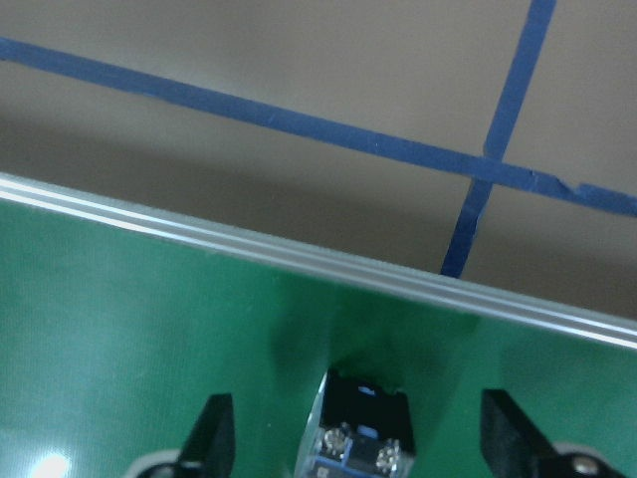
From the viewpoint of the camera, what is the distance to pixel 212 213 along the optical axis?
0.725 ft

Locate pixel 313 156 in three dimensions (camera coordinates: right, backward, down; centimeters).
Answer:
(-0.3, -21.2, -3.8)

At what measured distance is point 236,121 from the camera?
21.0cm

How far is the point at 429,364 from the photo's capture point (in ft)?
0.520

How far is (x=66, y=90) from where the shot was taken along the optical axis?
0.211 meters

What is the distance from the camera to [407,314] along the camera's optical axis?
15.4 cm

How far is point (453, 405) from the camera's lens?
0.530 feet

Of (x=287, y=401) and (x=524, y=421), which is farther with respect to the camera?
(x=287, y=401)

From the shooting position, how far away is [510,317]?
0.152 metres

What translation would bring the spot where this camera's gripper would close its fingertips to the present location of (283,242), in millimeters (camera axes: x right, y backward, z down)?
(-25, -8, -56)

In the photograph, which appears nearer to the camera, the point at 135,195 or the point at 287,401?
the point at 287,401

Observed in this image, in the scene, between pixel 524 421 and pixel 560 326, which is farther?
pixel 560 326

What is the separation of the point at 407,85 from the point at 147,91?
0.116 metres

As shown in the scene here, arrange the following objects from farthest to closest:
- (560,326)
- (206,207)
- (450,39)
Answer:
(206,207) > (450,39) > (560,326)

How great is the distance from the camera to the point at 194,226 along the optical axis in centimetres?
15.9

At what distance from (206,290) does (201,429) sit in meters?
0.047

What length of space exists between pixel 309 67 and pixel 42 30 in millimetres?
121

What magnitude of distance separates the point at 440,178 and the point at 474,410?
0.329 ft

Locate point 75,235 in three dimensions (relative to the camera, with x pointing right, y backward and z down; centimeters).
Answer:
(-8.2, -15.5, -0.1)

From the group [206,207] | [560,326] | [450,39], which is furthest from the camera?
[206,207]

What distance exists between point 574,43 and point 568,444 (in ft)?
0.521

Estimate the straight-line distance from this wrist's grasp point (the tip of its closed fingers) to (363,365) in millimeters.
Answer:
14

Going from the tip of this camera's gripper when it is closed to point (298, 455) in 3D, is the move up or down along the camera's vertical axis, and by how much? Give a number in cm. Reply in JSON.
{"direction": "down", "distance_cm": 2.0}

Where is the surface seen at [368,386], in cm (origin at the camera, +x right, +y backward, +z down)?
(1.7, -16.0, 5.1)

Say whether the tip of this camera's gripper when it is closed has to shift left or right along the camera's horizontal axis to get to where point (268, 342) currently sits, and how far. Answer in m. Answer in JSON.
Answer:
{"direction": "left", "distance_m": 0.030}

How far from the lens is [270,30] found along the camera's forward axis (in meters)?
0.200
